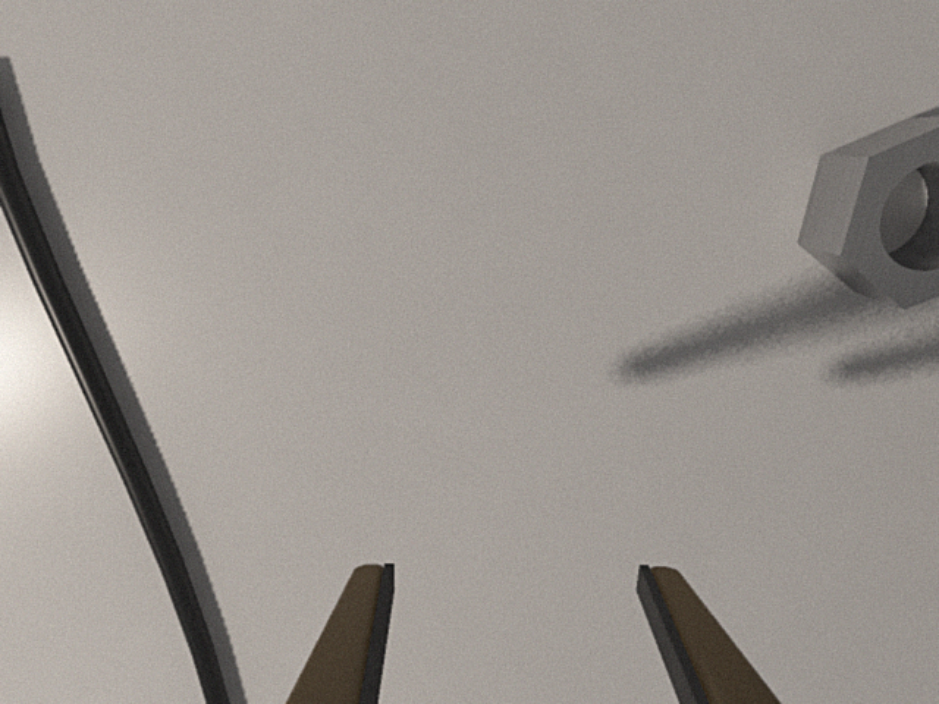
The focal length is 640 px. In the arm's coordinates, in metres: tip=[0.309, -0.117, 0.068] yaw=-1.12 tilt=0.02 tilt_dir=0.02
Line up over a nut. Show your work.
Nut: pixel (859, 204)
Going straight down, the gripper lands at: (497, 439)
Offset right in the image ≈ 0.066 m
Offset up in the image ≈ 0.058 m
Image right, in the arm's axes = (cos(yaw), sin(yaw)) = (cos(-1.12), sin(-1.12)) = (0.436, -0.900)
Image up, in the arm's axes = (-sin(yaw), cos(yaw)) = (0.900, 0.436)
Move = offset right * image right + offset up * image up = 0.066 * (0.436, -0.900) + 0.058 * (0.900, 0.436) = (0.081, -0.034) m
Goal = tip + move = (0.309, -0.117) + (0.081, -0.034) = (0.390, -0.151) m
Distance to move = sqrt(0.081^2 + (-0.034)^2) = 0.088 m
Lined up already (within 0.02 m)? 0.088 >= 0.02, so no
